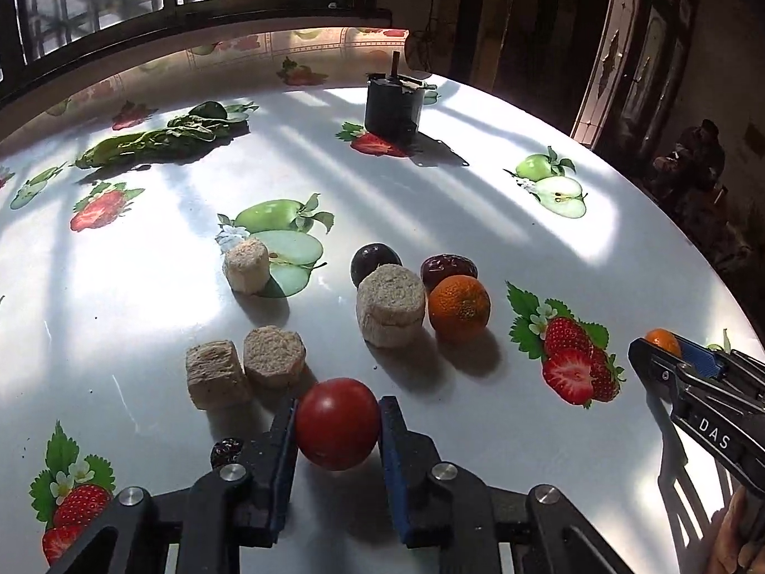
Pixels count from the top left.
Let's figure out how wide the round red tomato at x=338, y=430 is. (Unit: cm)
2.7 cm
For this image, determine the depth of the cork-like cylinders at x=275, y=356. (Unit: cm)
14.0 cm
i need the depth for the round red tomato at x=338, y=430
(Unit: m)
0.097 m
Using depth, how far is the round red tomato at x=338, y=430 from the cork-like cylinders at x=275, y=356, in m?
0.052 m
